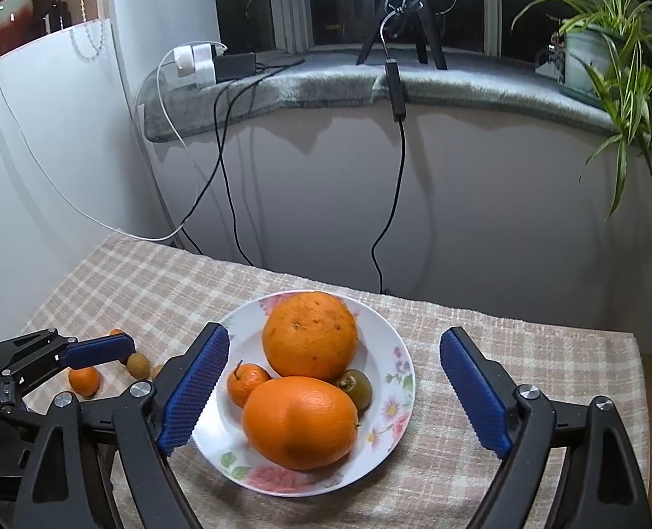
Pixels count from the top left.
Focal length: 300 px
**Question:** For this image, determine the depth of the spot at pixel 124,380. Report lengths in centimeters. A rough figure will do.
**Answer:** Around 24 centimeters.

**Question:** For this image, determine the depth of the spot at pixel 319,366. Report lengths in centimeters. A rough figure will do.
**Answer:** Around 20 centimeters.

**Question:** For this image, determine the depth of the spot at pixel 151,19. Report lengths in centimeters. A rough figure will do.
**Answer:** Around 37 centimeters.

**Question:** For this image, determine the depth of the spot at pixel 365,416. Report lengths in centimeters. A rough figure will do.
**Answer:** Around 20 centimeters.

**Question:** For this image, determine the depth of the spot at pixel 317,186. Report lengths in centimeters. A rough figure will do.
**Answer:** Around 42 centimeters.

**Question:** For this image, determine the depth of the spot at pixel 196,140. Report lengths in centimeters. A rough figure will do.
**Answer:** Around 43 centimeters.

